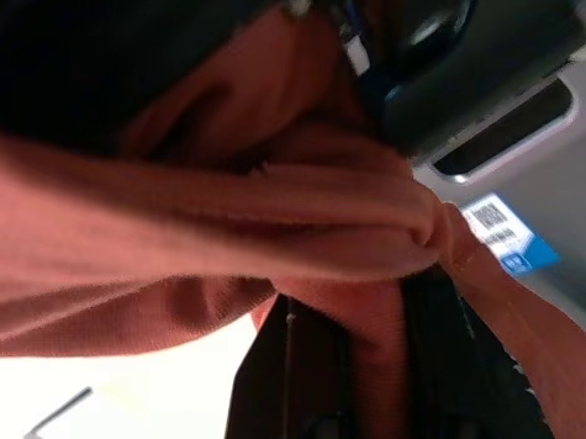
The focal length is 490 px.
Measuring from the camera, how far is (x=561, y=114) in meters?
0.28

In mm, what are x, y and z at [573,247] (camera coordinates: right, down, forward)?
(200, 20, 338)

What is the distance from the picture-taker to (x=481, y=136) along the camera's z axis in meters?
0.31

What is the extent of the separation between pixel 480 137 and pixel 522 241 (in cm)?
9.0

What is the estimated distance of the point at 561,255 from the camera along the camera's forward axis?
34.5 centimetres

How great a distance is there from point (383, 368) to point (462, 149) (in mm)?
274

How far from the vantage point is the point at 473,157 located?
1.067 ft

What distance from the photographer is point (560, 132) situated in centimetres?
29.1

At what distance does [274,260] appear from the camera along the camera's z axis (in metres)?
0.09

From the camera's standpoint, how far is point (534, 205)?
32.8 centimetres

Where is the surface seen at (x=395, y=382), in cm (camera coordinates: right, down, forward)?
(1.7, 2.7, 8.0)

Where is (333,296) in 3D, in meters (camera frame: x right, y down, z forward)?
(0.007, 0.014, 0.085)

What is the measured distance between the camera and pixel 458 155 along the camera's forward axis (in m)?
0.33

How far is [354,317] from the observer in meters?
0.08
